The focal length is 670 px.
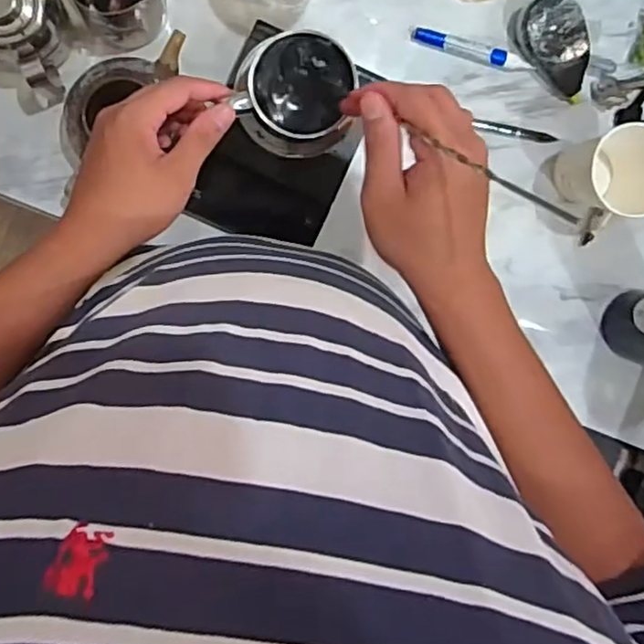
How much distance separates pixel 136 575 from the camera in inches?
8.56

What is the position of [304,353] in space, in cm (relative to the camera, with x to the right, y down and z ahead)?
(-0.9, 1.2, 33.2)

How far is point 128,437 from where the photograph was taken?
0.261m

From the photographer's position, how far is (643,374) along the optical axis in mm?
694

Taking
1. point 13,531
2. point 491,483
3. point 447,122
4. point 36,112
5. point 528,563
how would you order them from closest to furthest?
point 13,531 < point 528,563 < point 491,483 < point 447,122 < point 36,112

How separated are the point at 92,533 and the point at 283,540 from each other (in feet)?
0.204

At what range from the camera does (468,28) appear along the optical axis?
2.007 feet

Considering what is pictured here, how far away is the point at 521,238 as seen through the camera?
0.660 meters

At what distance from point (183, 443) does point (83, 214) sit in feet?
0.700

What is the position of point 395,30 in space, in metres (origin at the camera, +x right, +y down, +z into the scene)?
(0.070, -0.281, 0.611)

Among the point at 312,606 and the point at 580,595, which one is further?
the point at 580,595

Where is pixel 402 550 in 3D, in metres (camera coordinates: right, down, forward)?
(0.027, 0.075, 0.249)

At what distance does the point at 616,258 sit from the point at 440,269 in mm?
354

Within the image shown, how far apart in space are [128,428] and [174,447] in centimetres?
2.0

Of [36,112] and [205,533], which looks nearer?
[205,533]

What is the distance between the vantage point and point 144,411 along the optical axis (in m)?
0.274

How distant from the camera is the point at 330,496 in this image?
0.861 ft

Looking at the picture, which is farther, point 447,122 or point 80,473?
point 447,122

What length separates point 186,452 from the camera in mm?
260

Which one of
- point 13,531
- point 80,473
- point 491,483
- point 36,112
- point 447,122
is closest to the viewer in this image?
point 13,531

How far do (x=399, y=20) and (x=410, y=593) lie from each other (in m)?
0.528

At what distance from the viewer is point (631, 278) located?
67.9 cm

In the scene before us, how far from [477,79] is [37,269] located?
0.440 m
